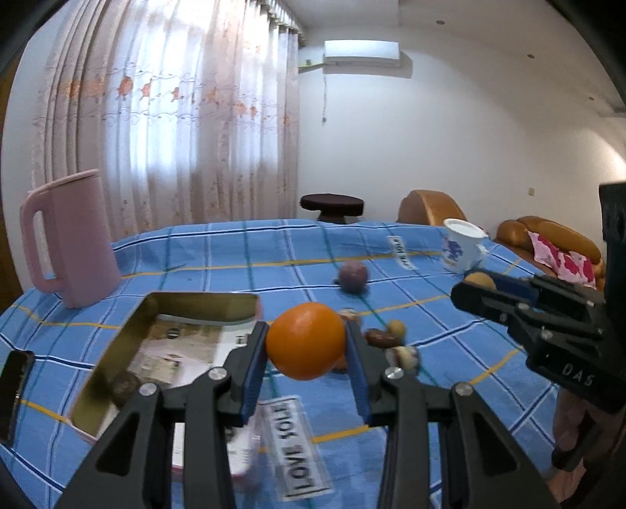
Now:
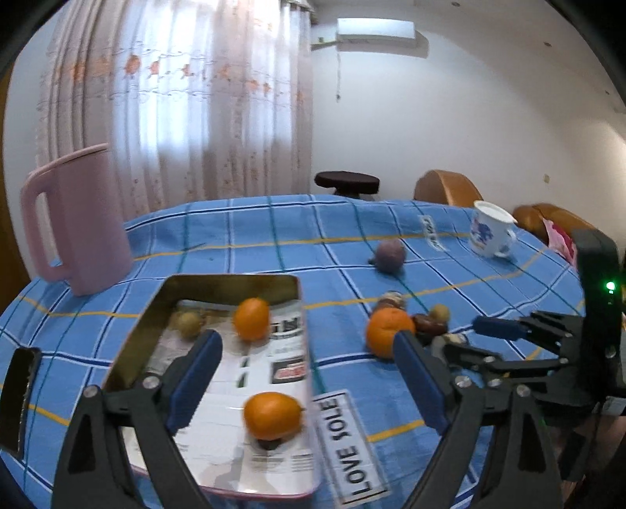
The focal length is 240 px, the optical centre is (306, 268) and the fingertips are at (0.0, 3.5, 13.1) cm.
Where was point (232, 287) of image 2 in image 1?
[203, 304]
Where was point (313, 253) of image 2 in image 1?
[282, 274]
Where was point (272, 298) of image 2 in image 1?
[237, 315]
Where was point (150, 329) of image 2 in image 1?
[131, 339]
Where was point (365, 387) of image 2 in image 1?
[315, 394]
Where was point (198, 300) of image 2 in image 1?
[174, 314]
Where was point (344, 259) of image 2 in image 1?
[311, 279]
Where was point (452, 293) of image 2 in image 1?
[413, 309]
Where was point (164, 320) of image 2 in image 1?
[143, 331]
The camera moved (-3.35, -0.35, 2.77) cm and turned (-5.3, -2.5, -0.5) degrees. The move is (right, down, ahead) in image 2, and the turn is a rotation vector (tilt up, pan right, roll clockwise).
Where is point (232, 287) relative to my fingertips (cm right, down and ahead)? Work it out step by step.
Same point in image 1: (203, 304)
Lens distortion: too large to triangulate
Depth ≈ 24.5 cm
Right of the camera ≈ -7.8 cm
Down from the camera ≈ 2.0 cm
Offset = (right, down, depth) − fingertips = (-7.8, 2.0, 24.5) − (0.0, 3.5, 13.1) = (-7.8, -1.5, 11.4) cm
Would the fingertips close on that exact spot? no
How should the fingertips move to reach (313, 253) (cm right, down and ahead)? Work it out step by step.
Same point in image 1: (282, 274)
Lens distortion: small
Corrected for the turn = (282, 274) rotated by (5.3, 2.5, 0.5) degrees = (293, 252)
Parallax in x = 293 − 313 = -20 px
Pixels from centre = 293 − 306 = -13 px
Depth = (focal length × move right − pixels from centre × move ahead) ÷ parallax = (240 × (-3.35) − (-13) × 2.77) ÷ (-20) = (-804 − (-36.01)) ÷ (-20) = -767.99 ÷ (-20) = 38.4 cm
Right of the camera = (x − centre x) × depth ÷ focal length = (313 − 306) × 38.4 ÷ 240 = 1.1 cm
Down from the camera = (y − centre y) × depth ÷ focal length = (253 − 268) × 38.4 ÷ 240 = -2.4 cm
Offset = (right, down, depth) − fingertips = (1.1, -2.4, 38.4) − (0.0, 3.5, 13.1) = (1.1, -5.9, 25.3) cm
Would the fingertips close on that exact spot? no
